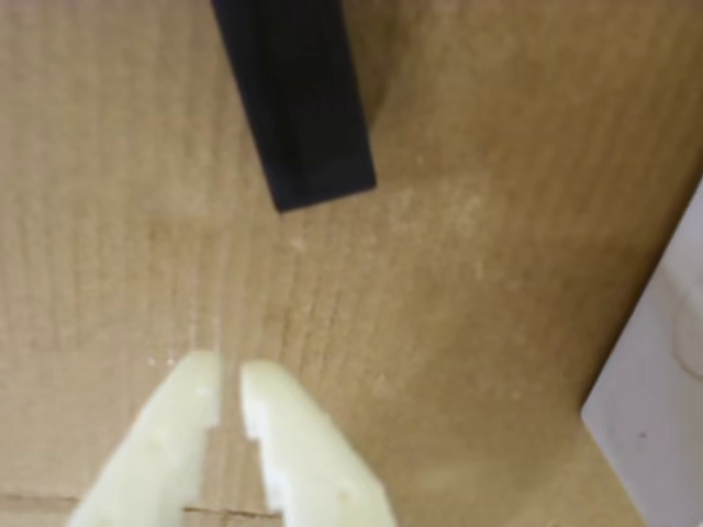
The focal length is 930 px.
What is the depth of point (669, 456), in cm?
14.3
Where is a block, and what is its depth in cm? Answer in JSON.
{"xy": [294, 98], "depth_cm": 12.0}
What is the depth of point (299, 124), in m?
0.12
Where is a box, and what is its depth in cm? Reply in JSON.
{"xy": [658, 405], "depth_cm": 14.7}
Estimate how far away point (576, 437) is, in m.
0.18
